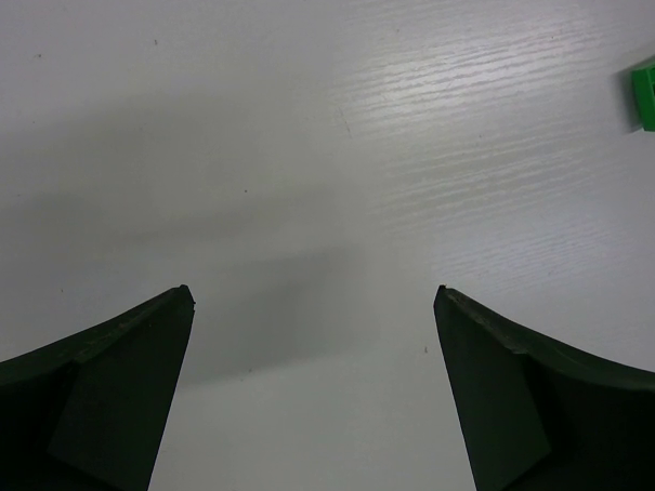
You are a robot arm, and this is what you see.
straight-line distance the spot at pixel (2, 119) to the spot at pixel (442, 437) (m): 0.288
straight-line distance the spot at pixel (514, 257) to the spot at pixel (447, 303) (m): 0.114
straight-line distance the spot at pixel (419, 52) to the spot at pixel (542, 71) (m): 0.062
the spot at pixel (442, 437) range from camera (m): 0.260
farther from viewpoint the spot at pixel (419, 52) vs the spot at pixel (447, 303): spot at pixel (419, 52)
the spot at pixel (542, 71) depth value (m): 0.202
